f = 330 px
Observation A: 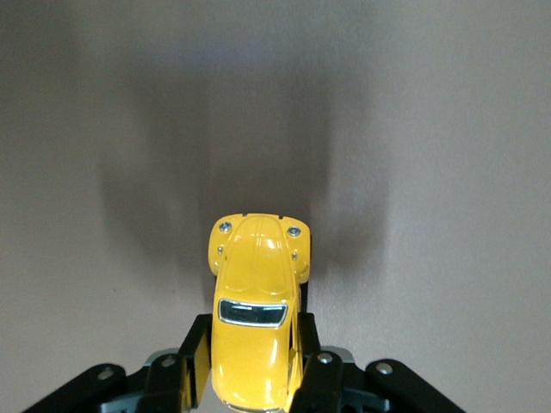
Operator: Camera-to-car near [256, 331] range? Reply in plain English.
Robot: I'd estimate 12.9 cm.
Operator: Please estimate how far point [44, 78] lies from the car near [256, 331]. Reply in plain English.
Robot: About 15.2 cm.
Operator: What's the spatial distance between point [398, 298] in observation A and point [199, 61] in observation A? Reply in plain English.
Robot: About 14.8 cm apart.
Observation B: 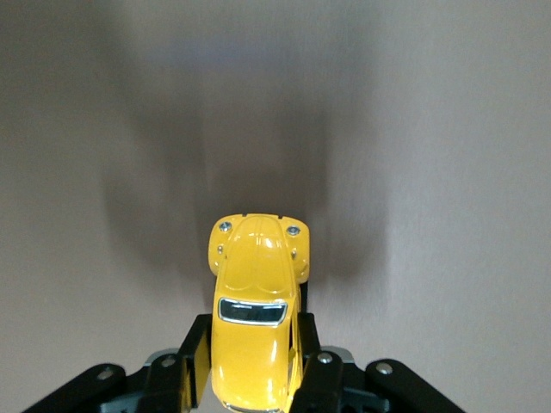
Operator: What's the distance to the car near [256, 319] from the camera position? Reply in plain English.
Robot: Depth: 13.3 cm.
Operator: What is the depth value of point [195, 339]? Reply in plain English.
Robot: I'd say 13.4 cm.
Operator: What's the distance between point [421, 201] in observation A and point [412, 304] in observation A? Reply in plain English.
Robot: Approximately 5.2 cm.
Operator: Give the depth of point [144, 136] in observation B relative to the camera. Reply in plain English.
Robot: Depth: 16.2 cm.
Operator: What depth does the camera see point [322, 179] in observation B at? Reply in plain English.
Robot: Point [322, 179] in observation B sits about 15.8 cm away.
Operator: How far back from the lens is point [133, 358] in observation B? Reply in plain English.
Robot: I'd estimate 18.4 cm.
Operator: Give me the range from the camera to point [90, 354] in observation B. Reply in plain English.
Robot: Somewhere near 18.5 cm.
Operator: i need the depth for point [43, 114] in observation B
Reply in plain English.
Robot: About 16.4 cm from the camera.
